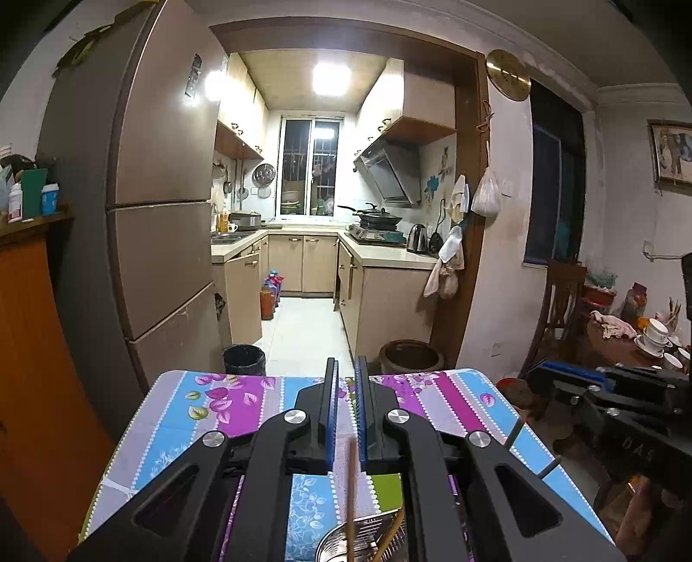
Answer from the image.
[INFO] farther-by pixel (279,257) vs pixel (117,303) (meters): 2.395
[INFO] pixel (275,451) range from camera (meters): 0.064
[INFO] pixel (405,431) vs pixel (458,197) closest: pixel (405,431)
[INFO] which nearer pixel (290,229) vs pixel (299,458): pixel (299,458)
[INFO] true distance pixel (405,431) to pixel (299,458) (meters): 0.032
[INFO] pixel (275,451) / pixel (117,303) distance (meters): 0.717
